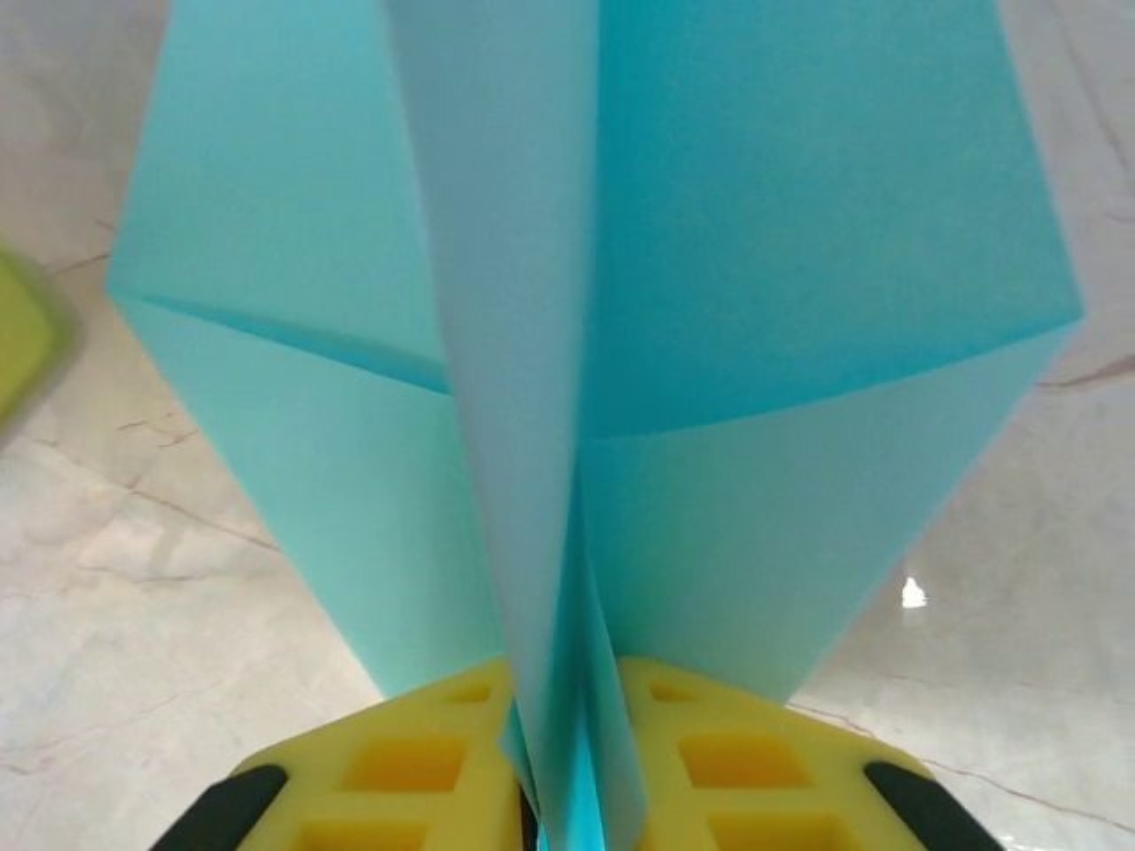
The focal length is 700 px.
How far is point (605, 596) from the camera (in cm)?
9.0
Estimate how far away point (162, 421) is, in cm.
10.7
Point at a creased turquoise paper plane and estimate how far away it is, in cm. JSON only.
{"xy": [593, 327], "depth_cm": 8.5}
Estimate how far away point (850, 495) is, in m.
0.085
